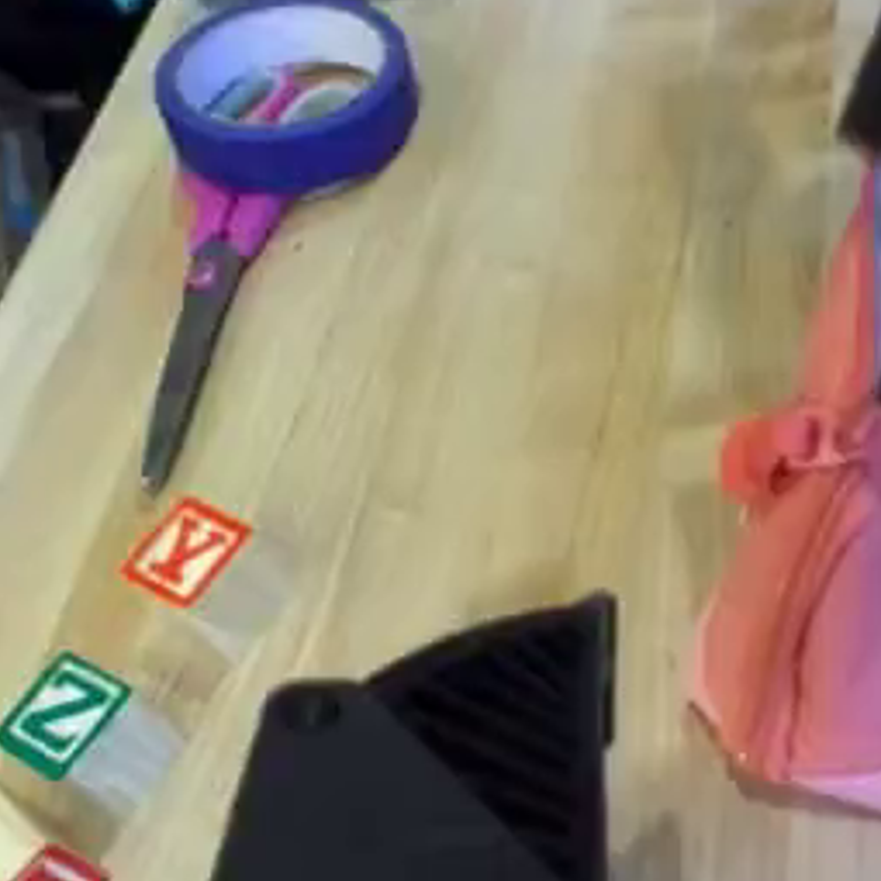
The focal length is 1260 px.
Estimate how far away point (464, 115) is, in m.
0.49
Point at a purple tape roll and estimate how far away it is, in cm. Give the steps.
Position in the image: (298, 157)
Edges: (167, 126), (412, 65)
Span in the image = √((412 - 167)² + (126 - 65)²) = 252 px
Physical span ≈ 9.3 cm
Distance from the camera = focal length × physical span / span in the image = 1260 × 9.3 / 252 = 46.5 cm
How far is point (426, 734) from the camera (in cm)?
16.2
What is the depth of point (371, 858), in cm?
13.6
